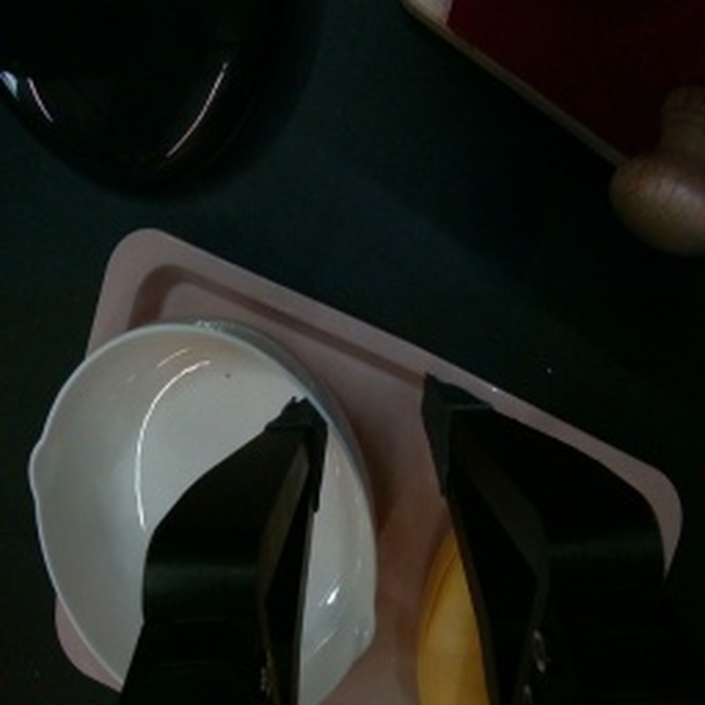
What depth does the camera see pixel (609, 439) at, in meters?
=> 0.168m
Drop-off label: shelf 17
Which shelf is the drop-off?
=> The drop-off is shelf 17.
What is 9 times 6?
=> It's 54
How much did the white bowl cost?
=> I can't tell the bowl's price from a photo.
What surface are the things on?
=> They are on a dark, plain surface.
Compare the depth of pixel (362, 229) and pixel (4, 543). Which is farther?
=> Pixel (4, 543)
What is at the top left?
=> A shiny black rounded object
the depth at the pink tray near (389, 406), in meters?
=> 0.173m
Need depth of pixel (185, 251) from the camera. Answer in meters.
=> 0.168m
